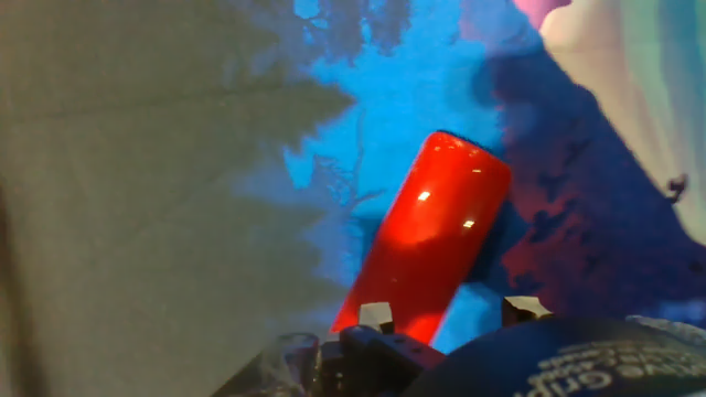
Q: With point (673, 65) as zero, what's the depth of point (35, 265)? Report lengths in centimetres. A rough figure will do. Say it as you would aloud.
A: Five centimetres.
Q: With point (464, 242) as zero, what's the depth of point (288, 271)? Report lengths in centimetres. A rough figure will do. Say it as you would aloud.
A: Four centimetres.
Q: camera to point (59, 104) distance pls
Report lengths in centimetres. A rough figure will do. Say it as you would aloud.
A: Twenty-eight centimetres.
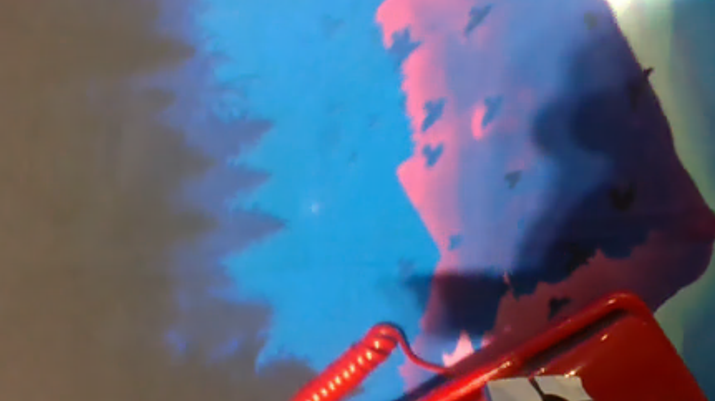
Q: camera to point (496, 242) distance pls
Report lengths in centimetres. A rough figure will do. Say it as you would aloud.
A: Thirty-five centimetres.
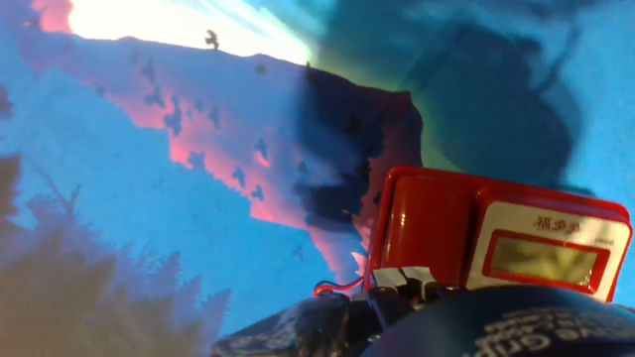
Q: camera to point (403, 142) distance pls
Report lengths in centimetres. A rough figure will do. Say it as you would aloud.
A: Thirty-five centimetres.
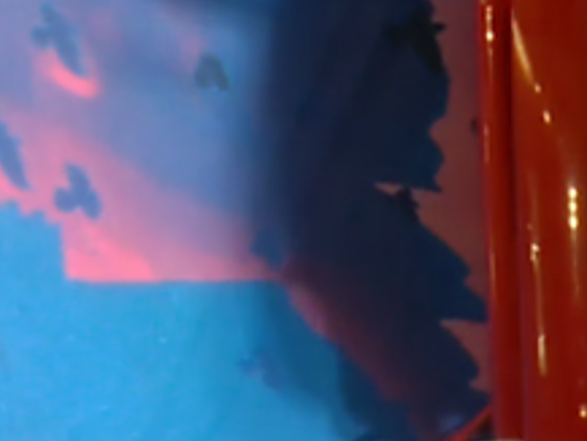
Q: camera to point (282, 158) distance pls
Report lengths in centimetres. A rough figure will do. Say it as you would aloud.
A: Twenty-eight centimetres.
